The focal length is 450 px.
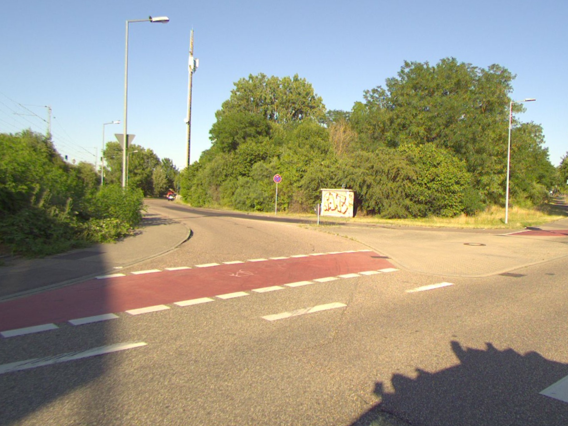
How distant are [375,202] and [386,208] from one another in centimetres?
109

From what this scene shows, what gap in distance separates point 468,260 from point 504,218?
2431 cm

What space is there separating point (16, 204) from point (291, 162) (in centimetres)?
3002

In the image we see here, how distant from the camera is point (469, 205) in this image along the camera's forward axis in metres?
34.0

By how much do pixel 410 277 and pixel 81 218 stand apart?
1109 centimetres

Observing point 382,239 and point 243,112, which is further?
point 243,112

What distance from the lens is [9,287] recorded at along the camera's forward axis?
7.55 m

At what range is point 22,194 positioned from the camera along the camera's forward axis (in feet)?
42.1

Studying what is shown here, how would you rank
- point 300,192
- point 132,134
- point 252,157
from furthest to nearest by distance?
point 252,157
point 300,192
point 132,134

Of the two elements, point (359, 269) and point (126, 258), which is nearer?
point (359, 269)

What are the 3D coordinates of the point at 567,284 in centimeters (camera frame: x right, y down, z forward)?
(550, 133, 840)

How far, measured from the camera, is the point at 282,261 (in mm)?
10676

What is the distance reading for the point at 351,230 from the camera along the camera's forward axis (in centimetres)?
2014

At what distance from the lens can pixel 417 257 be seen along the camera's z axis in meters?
11.8

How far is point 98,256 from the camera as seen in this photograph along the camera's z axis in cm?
1057

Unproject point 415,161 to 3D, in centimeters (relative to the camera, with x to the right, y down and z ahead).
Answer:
(998, -375, 3364)

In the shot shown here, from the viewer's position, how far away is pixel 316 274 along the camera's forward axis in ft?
29.3

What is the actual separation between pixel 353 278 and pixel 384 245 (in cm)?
647

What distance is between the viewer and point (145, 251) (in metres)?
11.6

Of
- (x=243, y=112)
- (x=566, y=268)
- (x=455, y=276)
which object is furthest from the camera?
(x=243, y=112)

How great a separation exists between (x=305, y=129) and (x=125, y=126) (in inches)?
983

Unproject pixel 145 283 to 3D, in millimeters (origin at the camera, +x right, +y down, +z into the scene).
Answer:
(-2347, 1154, 7918)

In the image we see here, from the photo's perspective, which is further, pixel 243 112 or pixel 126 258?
pixel 243 112
